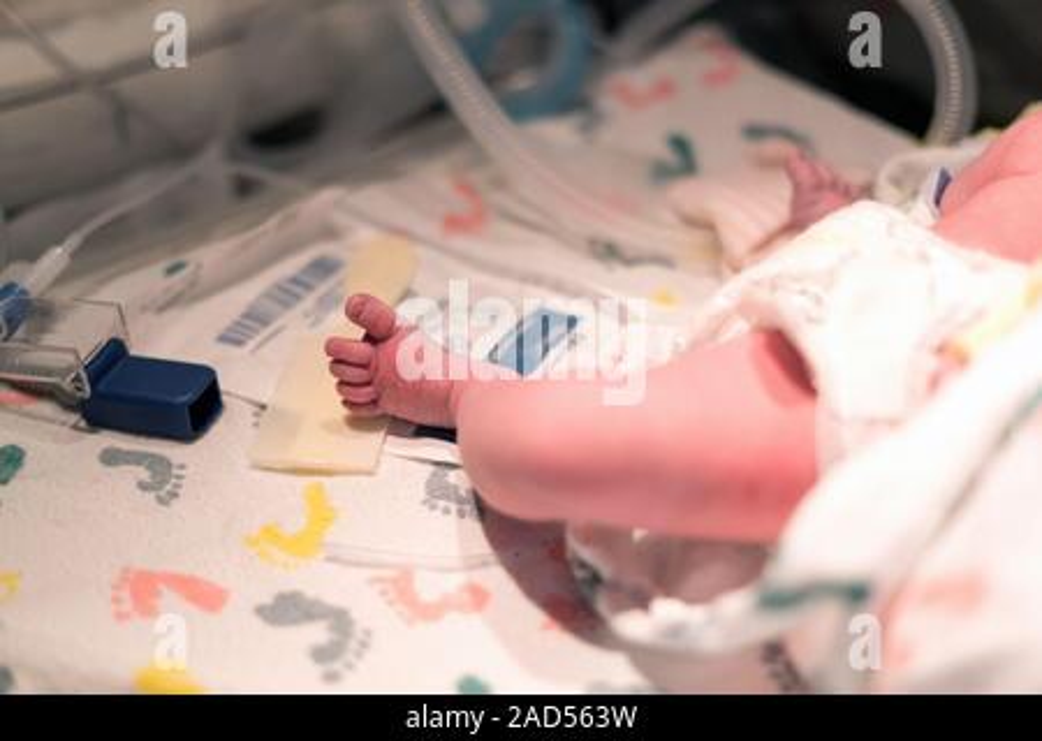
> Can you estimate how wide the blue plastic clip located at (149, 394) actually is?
0.022 m
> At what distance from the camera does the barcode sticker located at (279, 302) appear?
0.577 m
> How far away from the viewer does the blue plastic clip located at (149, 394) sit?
0.510 m
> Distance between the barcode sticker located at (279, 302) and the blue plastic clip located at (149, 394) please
0.079 m
